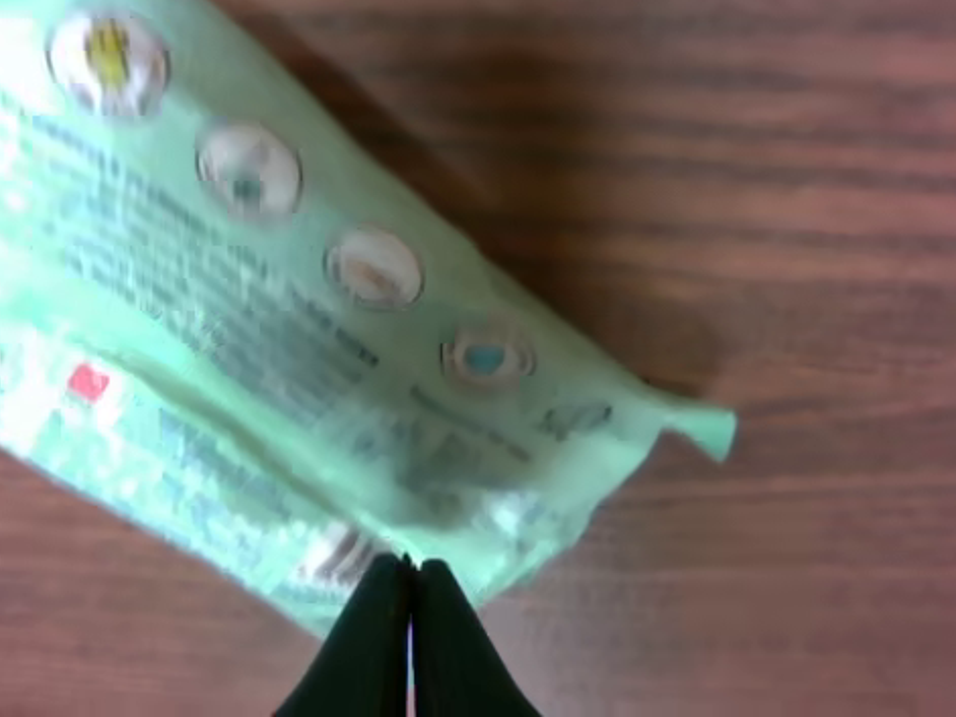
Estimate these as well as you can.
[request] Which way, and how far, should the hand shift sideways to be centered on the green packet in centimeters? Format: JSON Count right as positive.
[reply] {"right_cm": -2.4}
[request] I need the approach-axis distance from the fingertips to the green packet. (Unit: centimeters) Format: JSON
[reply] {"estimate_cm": 1.2}
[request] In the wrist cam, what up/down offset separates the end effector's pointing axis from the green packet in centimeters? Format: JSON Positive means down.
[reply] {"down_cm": -2.7}
